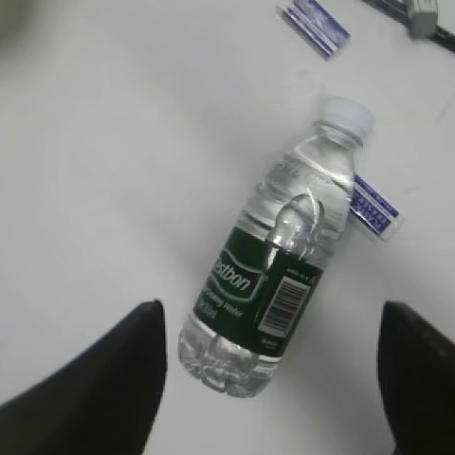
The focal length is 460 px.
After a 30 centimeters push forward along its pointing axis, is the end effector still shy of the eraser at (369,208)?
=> no
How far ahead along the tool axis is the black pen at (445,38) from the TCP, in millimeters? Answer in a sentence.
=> The axial distance from the jaws to the black pen at (445,38) is 220 millimeters.
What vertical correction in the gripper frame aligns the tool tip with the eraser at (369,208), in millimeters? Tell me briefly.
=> The gripper should go 31 millimeters down.
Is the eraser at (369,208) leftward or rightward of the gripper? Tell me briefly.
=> The eraser at (369,208) lies to the gripper's right.
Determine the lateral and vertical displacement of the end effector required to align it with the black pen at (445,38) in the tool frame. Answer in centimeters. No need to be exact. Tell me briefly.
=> Move 11 centimeters right and 7 centimeters up.
